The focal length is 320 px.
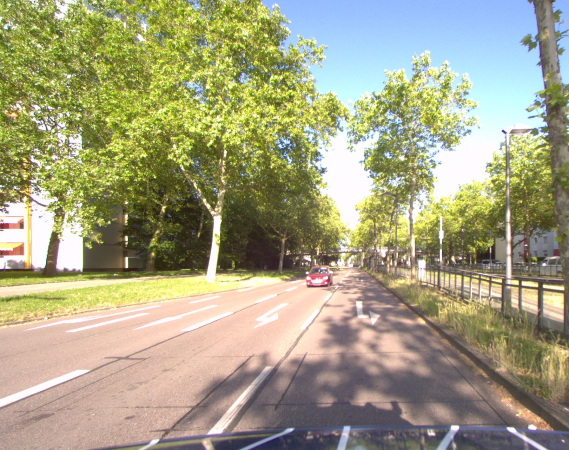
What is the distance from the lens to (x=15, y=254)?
41.4 metres

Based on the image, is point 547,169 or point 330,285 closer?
point 547,169

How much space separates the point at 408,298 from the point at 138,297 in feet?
40.7

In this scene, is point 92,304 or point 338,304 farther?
point 92,304

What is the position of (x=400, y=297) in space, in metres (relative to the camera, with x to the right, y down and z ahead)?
(4.92, 3.02, 12.53)

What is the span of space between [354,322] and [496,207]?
35468 millimetres

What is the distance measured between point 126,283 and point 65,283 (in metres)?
3.00

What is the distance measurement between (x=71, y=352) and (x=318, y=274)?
1620 cm

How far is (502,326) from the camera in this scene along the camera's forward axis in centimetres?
577

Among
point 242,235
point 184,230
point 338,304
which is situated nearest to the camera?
point 338,304

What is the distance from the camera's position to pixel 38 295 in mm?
14768

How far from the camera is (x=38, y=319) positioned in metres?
11.4

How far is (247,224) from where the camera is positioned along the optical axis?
56.2 meters

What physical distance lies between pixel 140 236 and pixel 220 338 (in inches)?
1372

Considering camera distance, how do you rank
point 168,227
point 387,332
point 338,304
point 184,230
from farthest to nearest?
point 184,230
point 168,227
point 338,304
point 387,332

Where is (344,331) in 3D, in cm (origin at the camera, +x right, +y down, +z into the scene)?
(149, 262, 748)

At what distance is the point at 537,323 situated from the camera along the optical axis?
4547 millimetres

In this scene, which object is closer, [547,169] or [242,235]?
[547,169]

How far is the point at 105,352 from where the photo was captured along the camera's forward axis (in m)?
7.21

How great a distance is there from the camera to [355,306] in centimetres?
1170

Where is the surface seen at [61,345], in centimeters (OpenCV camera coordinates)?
(-500, 283, 826)

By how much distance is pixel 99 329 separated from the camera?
9951 millimetres

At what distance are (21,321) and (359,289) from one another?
48.8 feet
